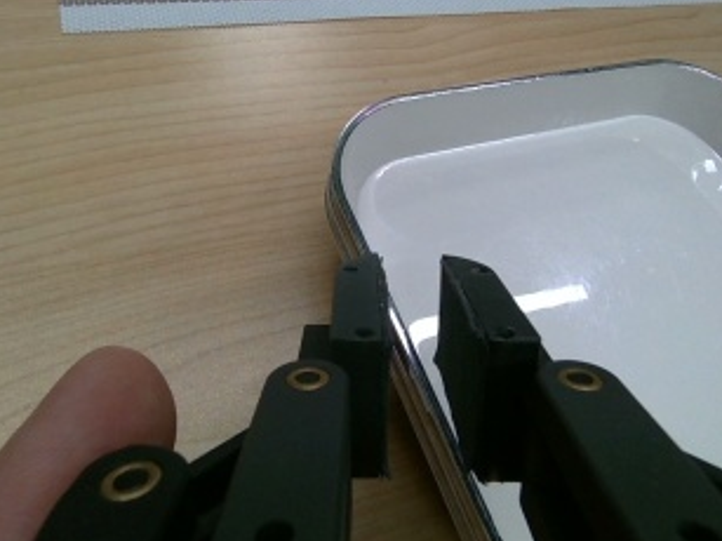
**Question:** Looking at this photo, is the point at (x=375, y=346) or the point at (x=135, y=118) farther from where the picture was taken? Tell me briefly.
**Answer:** The farther one is the point at (x=135, y=118).

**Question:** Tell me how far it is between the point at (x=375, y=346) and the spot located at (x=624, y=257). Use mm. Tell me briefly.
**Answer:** It comes to 115mm.

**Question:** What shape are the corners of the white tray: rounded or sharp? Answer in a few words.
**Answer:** Rounded

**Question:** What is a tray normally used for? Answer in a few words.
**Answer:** Holding or carrying things

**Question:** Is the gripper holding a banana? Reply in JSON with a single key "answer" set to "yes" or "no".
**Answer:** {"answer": "no"}

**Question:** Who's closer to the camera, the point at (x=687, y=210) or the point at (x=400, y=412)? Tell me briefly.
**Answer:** It's the point at (x=400, y=412).

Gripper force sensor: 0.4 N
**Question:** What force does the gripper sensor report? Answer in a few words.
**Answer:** 0.4 N

